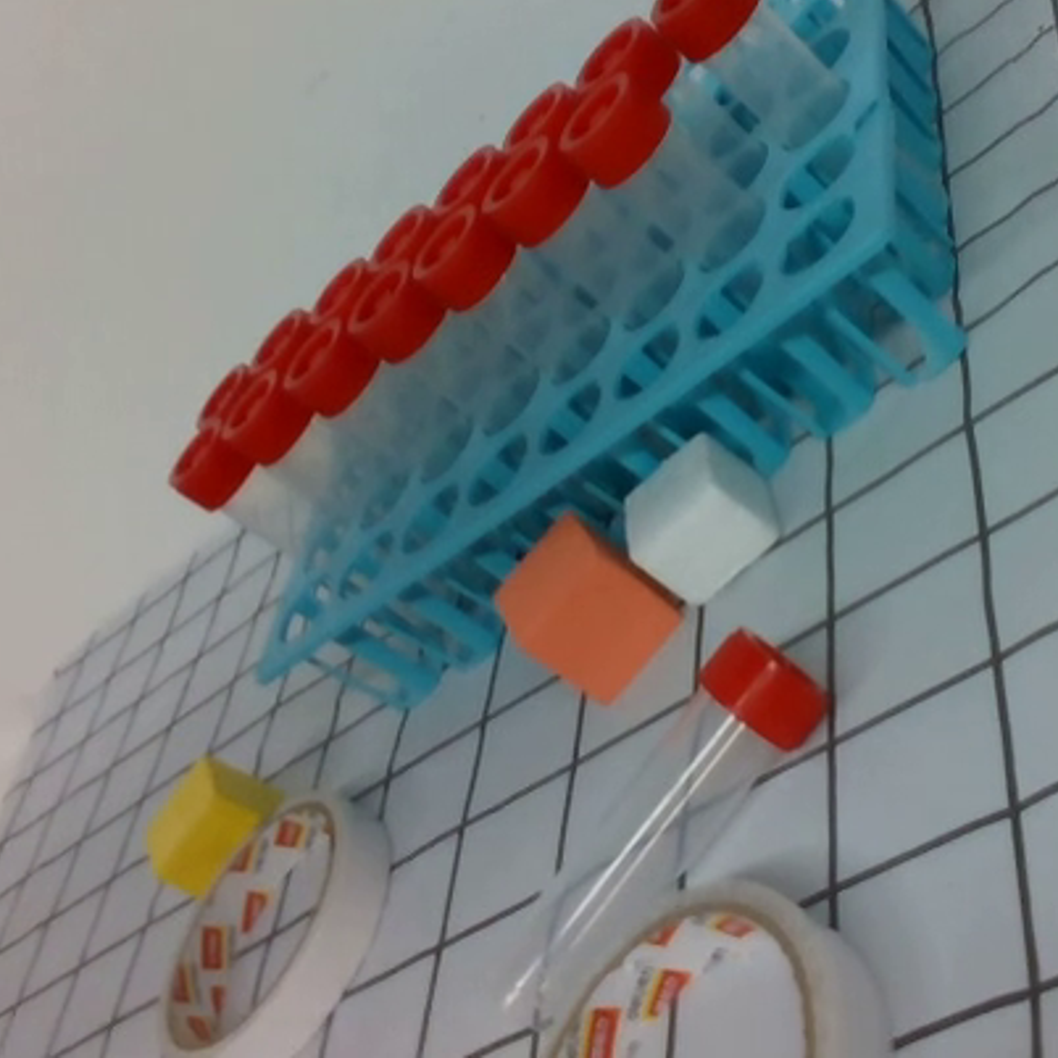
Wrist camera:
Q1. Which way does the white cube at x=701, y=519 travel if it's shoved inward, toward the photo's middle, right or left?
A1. left

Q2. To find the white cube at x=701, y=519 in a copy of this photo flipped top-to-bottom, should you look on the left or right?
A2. right

